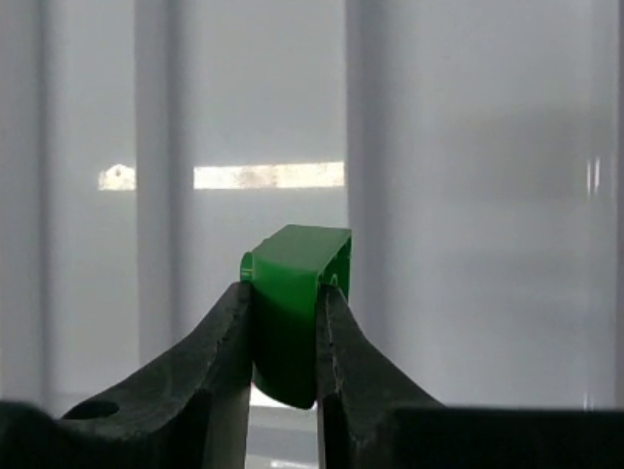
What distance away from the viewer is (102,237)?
0.324m

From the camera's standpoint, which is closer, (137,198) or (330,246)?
(330,246)

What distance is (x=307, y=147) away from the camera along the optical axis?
295mm

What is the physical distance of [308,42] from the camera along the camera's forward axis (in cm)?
29.3

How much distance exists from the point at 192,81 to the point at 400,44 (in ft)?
0.348

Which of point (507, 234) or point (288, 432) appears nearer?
point (288, 432)

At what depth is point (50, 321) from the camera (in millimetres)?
333

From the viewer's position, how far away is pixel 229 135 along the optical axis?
0.305 meters

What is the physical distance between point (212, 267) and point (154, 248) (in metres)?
0.034

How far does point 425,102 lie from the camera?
281 mm

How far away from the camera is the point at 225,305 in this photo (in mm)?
121

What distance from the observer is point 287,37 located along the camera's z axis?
29.6cm

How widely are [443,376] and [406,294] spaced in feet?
0.136

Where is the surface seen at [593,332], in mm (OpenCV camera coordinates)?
(123, 43, 265)

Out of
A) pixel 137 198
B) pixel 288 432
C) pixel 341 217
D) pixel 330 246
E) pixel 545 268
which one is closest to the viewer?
pixel 288 432

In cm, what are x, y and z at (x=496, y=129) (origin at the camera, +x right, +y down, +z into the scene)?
(8.3, -4.8, 27.4)

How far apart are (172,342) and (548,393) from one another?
183 millimetres

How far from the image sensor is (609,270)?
0.263 meters

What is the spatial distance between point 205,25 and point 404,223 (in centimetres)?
14.2

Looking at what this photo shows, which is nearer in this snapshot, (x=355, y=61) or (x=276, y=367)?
(x=276, y=367)

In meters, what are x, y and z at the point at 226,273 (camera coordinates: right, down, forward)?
(-0.043, 0.019, 0.307)

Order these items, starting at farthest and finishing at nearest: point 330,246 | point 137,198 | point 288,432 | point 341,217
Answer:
point 137,198 → point 341,217 → point 330,246 → point 288,432

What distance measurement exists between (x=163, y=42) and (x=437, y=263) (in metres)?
0.178
